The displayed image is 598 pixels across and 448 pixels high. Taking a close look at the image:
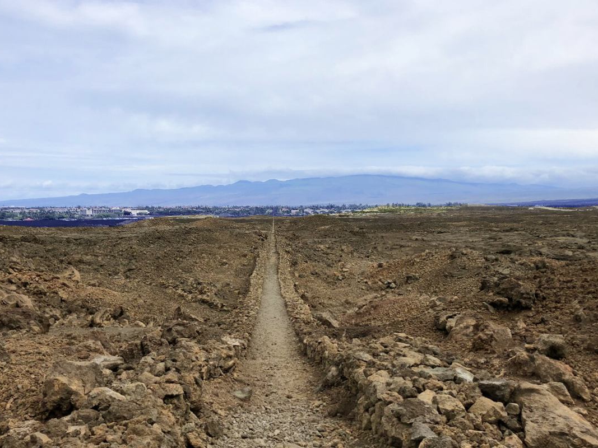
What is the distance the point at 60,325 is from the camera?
512 inches

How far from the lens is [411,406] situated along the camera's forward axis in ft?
20.0

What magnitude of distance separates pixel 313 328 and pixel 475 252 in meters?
15.1

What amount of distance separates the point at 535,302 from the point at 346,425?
721cm

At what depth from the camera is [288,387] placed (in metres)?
8.86

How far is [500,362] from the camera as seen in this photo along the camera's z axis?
8239mm

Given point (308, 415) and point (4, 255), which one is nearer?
point (308, 415)

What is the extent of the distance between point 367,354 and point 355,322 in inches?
217

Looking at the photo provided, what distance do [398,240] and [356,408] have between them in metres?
34.3

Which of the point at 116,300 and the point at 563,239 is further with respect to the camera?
the point at 563,239

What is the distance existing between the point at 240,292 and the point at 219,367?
1030cm

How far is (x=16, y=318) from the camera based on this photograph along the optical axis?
11.5m

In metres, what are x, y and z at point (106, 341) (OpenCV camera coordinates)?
(-5.38, 3.31, 11.13)

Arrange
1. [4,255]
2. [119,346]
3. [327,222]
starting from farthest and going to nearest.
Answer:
[327,222] > [4,255] > [119,346]

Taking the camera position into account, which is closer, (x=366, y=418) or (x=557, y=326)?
(x=366, y=418)

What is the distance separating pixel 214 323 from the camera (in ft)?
44.3

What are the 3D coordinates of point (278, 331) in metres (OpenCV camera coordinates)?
(-0.67, 3.45, 12.81)

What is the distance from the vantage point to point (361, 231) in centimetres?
4733

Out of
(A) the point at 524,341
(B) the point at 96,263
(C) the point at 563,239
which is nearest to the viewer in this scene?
(A) the point at 524,341

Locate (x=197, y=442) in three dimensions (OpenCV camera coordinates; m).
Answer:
(-1.57, 3.38, 6.17)

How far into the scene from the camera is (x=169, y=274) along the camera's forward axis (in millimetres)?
21565

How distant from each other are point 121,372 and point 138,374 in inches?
21.0

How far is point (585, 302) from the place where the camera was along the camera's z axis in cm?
1011
